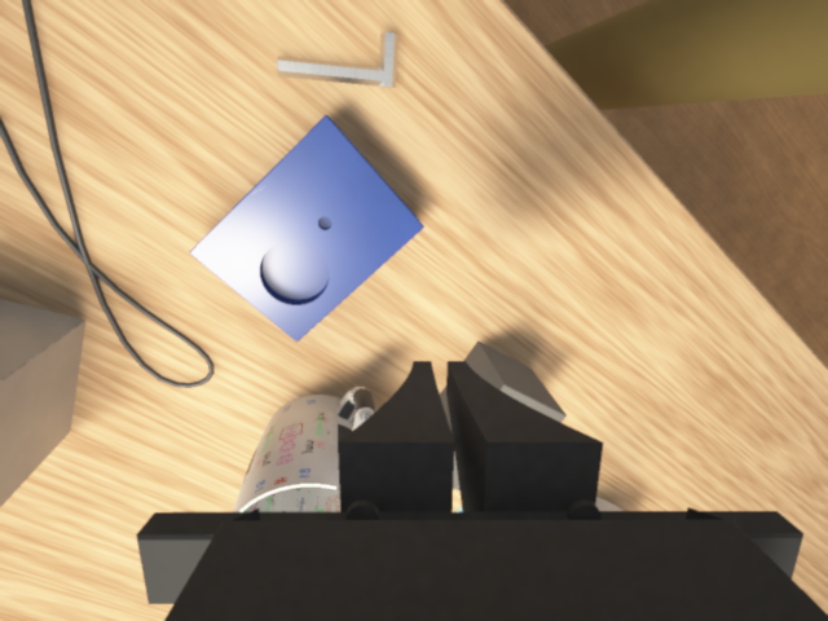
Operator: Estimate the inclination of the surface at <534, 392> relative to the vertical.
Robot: around 1°
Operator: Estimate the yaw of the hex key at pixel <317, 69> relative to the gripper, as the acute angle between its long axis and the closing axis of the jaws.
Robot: around 4°
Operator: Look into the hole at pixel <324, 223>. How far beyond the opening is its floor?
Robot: around 0.2 inches
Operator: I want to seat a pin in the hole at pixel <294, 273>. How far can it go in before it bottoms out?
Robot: around 0.3 inches
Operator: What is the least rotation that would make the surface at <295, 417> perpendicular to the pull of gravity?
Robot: around 84°
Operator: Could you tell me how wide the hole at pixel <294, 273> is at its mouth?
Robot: around 1.3 inches
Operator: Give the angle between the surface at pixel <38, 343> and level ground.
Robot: around 90°
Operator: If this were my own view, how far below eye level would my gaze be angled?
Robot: around 66°
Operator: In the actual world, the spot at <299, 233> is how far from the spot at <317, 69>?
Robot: around 2.8 inches
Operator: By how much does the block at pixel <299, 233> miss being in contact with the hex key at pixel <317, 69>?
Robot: around 0.6 inches
